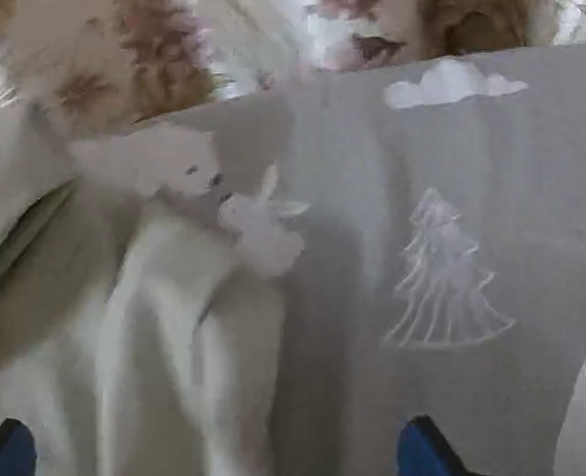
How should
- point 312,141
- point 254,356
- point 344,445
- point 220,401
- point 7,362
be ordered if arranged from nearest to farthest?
1. point 220,401
2. point 254,356
3. point 344,445
4. point 7,362
5. point 312,141

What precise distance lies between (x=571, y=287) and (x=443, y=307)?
57 millimetres

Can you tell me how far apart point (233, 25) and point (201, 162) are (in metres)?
0.134

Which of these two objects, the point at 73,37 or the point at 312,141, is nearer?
the point at 312,141

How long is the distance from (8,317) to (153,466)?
11.0 cm

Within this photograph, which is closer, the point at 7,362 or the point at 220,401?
the point at 220,401

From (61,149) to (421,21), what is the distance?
0.232 meters

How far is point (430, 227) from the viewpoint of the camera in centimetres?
23.6

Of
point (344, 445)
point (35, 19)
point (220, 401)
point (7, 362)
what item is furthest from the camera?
point (35, 19)

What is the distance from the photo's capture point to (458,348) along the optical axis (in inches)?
7.96

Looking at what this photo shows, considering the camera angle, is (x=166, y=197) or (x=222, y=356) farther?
(x=166, y=197)

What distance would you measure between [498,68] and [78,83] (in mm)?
291

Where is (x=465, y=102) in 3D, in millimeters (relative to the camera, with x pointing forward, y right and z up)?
(274, 93, 72)

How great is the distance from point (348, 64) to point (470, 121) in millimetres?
89

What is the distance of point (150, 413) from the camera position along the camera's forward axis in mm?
171

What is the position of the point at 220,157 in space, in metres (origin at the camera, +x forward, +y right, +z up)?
(0.288, -0.038, 0.044)

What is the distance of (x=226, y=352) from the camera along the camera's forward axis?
0.161 m

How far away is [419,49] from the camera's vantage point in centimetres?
32.7

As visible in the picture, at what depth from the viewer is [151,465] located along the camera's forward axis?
0.523ft

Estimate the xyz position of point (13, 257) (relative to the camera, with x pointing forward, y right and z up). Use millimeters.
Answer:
(214, -121, -7)

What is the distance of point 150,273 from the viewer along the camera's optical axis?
187mm

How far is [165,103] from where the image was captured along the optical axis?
1.432ft

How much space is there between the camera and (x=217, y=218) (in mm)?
264
